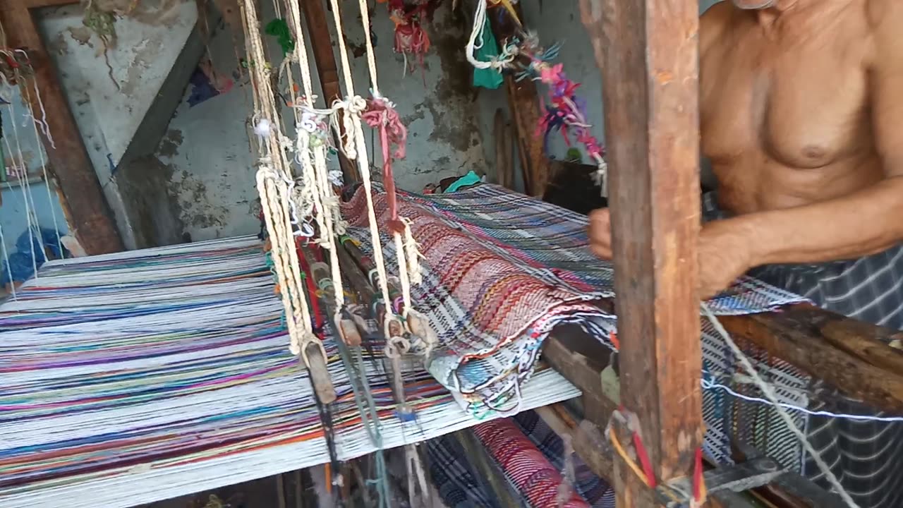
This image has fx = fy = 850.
[INFO] distance camera to the striped woven blanket near x=545, y=289: 5.5ft
[INFO] estimated depth of the white rope near x=777, y=407: 4.3ft
[INFO] 3D dist the red thread near x=386, y=139 to the striped woven blanket near x=545, y=289: 1.4ft
[INFO] greater camera distance (the red thread near x=386, y=139, the spot at x=665, y=291): The red thread near x=386, y=139
[INFO] farthest of the spot at x=726, y=243 and the spot at x=801, y=111: The spot at x=801, y=111
[INFO] the spot at x=844, y=105 observed depth: 5.6ft
[INFO] Euclidean distance the spot at x=801, y=111 to the white rope near x=777, y=407: 2.4ft
